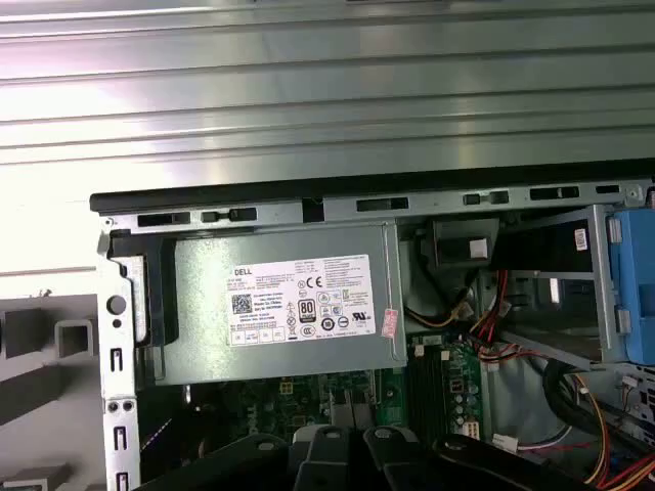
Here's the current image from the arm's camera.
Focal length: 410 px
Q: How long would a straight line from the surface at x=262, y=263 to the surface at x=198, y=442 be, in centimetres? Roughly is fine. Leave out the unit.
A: 13
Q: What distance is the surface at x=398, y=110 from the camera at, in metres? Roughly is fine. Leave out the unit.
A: 0.38
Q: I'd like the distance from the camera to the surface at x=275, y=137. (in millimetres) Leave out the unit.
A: 379
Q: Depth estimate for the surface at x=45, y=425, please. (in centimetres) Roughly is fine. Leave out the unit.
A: 36
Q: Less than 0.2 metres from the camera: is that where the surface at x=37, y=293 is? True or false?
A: false
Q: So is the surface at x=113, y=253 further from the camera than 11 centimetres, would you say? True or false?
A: true
